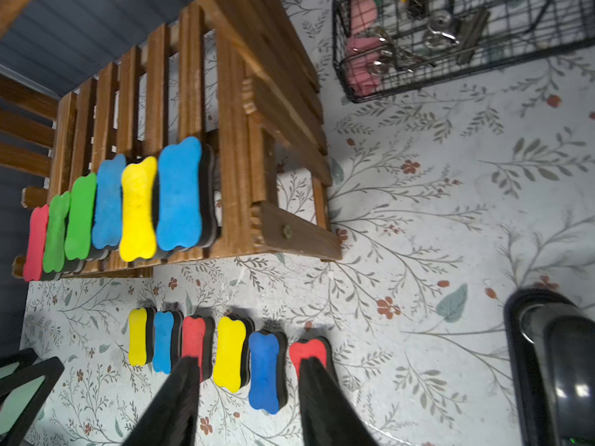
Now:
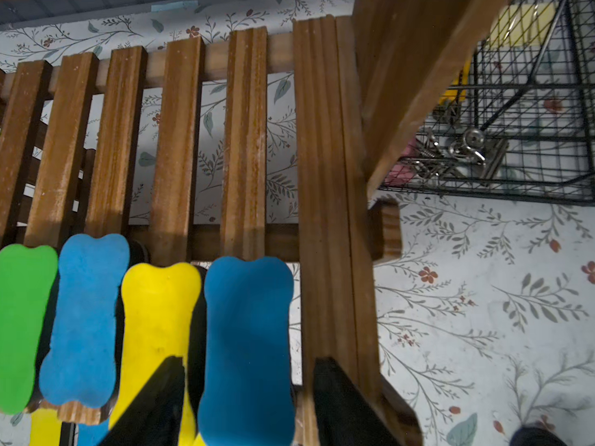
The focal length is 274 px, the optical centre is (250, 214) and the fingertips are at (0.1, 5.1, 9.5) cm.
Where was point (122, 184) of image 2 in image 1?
[130, 133]
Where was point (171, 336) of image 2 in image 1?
[144, 197]
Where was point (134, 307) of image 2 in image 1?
[126, 188]
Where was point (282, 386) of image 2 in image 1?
[195, 206]
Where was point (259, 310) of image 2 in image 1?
[183, 168]
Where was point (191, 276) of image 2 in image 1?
[152, 162]
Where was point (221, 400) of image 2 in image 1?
[166, 223]
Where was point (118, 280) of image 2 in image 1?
[121, 178]
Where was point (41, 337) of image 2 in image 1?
[92, 218]
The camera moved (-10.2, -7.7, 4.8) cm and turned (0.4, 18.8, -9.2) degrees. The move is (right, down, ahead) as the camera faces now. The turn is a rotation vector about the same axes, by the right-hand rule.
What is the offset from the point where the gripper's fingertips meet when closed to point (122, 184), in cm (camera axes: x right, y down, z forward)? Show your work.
Match in image 1: (130, 133)
Lens distortion: small
Corrected for the turn = (130, 133) rotated by (-0.4, -18.8, 9.2) degrees = (20, 86)
Shift in x = 20 - 122 = -102 px
Pixels from centre = 20 - 250 = -230 px
Depth = (focal length × move right - pixels from centre × move ahead) / shift = (274 × (-10.2) - (-230) × 4.8) / (-102) = (-2794.8 - (-1104)) / (-102) = -1690.8 / (-102) = 16.6 cm
Right of the camera = (x - centre x) × depth / focal length = (122 - 250) × 16.6 / 274 = -7.8 cm
Down from the camera = (y - centre y) × depth / focal length = (184 - 214) × 16.6 / 274 = -1.8 cm
Offset = (right, down, depth) - fingertips = (-7.8, -1.8, 16.6) - (0.1, 5.1, 9.5) = (-7.9, -6.9, 7.1) cm
If I closed now, would that point be between the fingertips? no
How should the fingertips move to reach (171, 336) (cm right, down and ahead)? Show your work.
Match in image 1: (144, 197)
Lens distortion: small
Corrected for the turn = (144, 197) rotated by (-0.4, -18.8, 9.2) degrees = (26, 167)
Shift in y = 167 - 336 = -169 px
Pixels from centre = 167 - 214 = -47 px
Depth = (focal length × move down - pixels from centre × move ahead) / shift = (274 × (-7.7) - (-47) × 4.8) / (-169) = (-2109.8 - (-225.6)) / (-169) = -1884.2 / (-169) = 11.1 cm
Right of the camera ≈ -3.2 cm
Down from the camera ≈ 4.6 cm
Offset = (right, down, depth) - fingertips = (-3.2, 4.6, 11.1) - (0.1, 5.1, 9.5) = (-3.3, -0.5, 1.6) cm
If I closed now, would that point be between the fingertips? no
